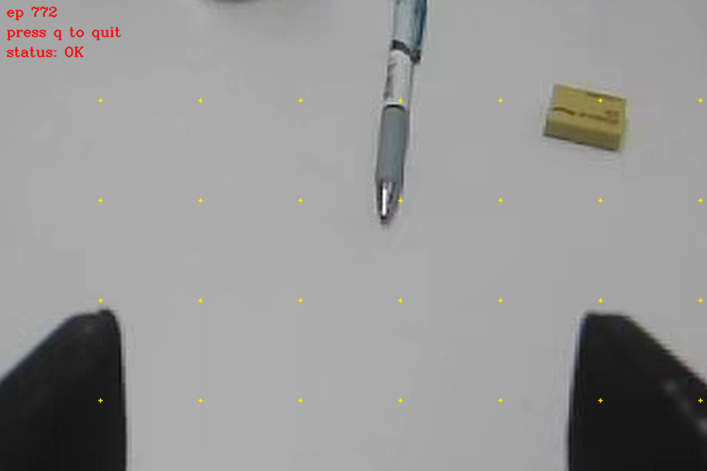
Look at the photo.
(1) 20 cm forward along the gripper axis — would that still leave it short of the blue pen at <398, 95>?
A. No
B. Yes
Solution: B
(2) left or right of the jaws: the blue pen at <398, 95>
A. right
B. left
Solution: A
